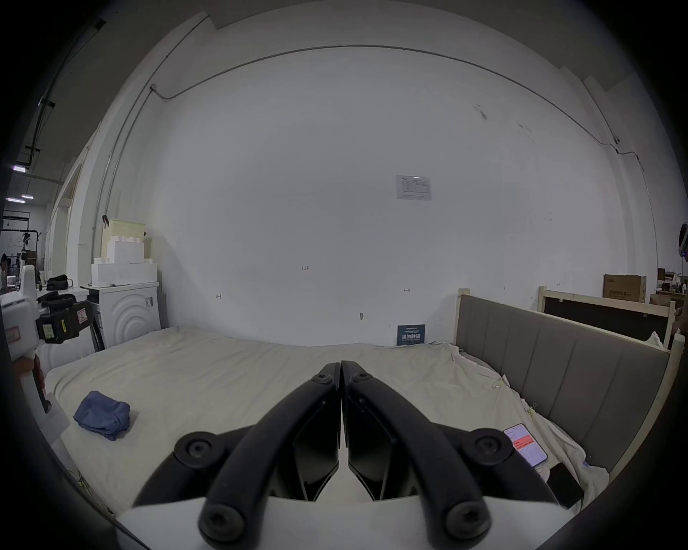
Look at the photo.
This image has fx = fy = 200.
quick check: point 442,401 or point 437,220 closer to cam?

Comparing how far point 442,401 and point 437,220 are from the camera, the nearer is point 442,401.

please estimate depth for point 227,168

Looking through the camera, point 227,168 is about 119.3 cm away.

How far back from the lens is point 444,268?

From where the picture was taken, point 444,268 is about 113.9 cm away.

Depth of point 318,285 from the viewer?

In this image, the depth of point 318,285 is roughly 118.4 cm.

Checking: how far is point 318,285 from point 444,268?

The estimated distance from point 444,268 to point 318,285 is 77.0 cm.

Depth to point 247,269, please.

Measured from the camera, point 247,269 is 120.7 cm away.

